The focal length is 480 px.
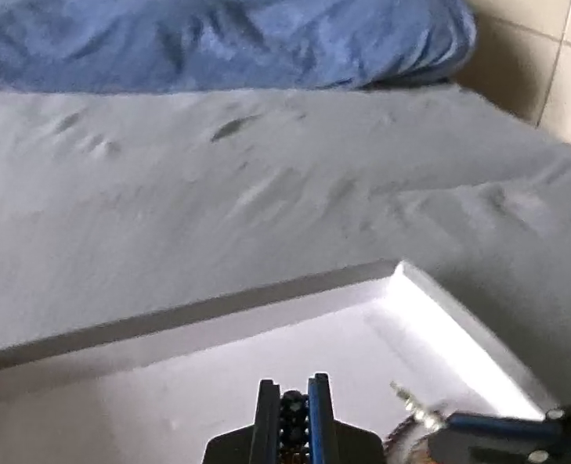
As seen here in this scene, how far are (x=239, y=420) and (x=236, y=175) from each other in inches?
12.48

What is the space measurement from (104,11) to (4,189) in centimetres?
53.2

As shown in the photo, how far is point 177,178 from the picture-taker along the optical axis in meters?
0.497

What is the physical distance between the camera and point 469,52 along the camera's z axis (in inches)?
38.81

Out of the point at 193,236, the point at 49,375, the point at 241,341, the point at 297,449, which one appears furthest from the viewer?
the point at 193,236

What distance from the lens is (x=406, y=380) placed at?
28.6 cm

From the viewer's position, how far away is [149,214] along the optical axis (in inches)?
16.99

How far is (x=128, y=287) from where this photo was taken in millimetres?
342

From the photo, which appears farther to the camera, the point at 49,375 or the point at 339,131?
the point at 339,131

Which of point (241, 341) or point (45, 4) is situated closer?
point (241, 341)

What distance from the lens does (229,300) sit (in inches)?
11.17

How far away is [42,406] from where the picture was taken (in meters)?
0.235

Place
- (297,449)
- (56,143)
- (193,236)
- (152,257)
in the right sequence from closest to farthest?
(297,449), (152,257), (193,236), (56,143)

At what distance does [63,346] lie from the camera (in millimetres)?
241

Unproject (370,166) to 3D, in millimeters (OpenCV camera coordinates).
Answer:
(104, -82, 590)

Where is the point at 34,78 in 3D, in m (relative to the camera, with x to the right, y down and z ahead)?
(-0.462, -0.292, 0.777)

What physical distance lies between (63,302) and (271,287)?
154 mm

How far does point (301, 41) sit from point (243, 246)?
0.670m

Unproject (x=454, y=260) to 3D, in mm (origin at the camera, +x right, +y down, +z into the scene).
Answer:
(154, 25, 421)

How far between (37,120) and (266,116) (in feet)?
1.119

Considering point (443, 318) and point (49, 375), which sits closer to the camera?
point (49, 375)

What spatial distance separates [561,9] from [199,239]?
4.889 feet

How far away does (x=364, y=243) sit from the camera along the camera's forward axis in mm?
430
